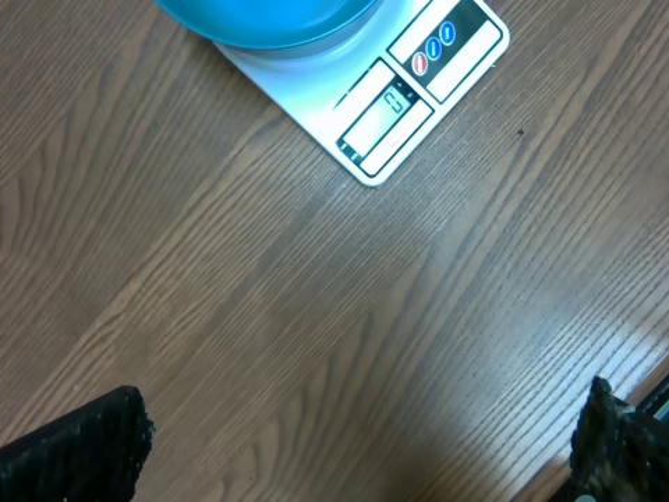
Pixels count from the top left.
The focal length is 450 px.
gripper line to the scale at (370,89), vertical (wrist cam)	up 33 mm
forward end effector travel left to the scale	273 mm
